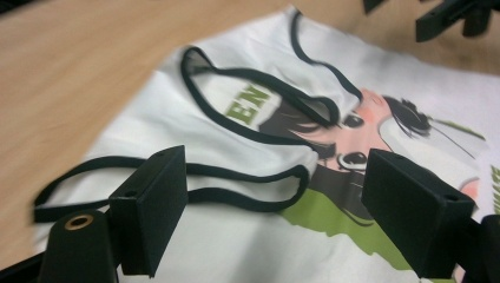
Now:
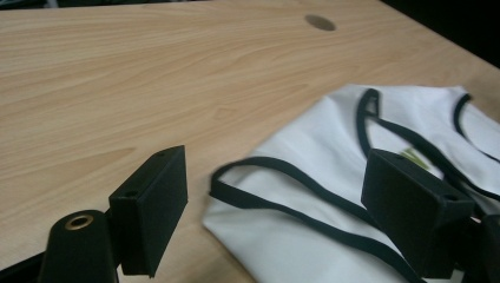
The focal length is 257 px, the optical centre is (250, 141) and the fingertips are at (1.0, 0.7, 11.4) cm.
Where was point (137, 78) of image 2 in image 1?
out of view
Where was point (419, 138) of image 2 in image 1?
[254, 73]
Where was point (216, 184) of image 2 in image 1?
[41, 211]
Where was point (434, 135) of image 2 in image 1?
[267, 63]
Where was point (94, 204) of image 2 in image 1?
out of view
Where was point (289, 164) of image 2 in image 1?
[117, 157]
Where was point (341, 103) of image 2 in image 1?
[170, 71]
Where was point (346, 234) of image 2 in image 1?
[195, 192]
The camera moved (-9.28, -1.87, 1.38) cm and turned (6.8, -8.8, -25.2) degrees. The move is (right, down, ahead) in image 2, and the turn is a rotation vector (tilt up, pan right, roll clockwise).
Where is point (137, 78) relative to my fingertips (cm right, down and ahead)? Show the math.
Same point in image 1: out of view, so can't triangulate
Estimated depth ≈ 21.2 cm
Right of the camera = (x - centre x) × depth / focal length = (137 - 250) × 21.2 / 257 = -9.3 cm
Down from the camera = (y - centre y) × depth / focal length = (78 - 141) × 21.2 / 257 = -5.2 cm
Offset = (right, down, depth) - fingertips = (-9.3, -5.2, 21.2) - (1.0, 0.7, 11.4) = (-10.3, -5.9, 9.8) cm
Between the fingers? no
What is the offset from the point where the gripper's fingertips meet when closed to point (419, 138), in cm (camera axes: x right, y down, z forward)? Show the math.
Same point in image 1: (254, 73)
Lens distortion: small
Without the rotation = (254, 73) rotated by (-6.8, 8.8, 25.2) degrees = (314, 119)
Disparity in x = 314 - 419 = -105 px
Pixels from centre = 314 - 250 = 64 px
Depth = (focal length × move right - pixels from centre × move ahead) / disparity = (257 × (-9.28) - 64 × 1.38) / (-105) = (-2384.96 - 88.32) / (-105) = -2473.28 / (-105) = 23.6 cm
Right of the camera = (x - centre x) × depth / focal length = (419 - 250) × 23.6 / 257 = 15.5 cm
Down from the camera = (y - centre y) × depth / focal length = (138 - 141) × 23.6 / 257 = -0.3 cm
Offset = (right, down, depth) - fingertips = (15.5, -0.3, 23.6) - (1.0, 0.7, 11.4) = (14.5, -1.0, 12.2) cm
Between the fingers? no
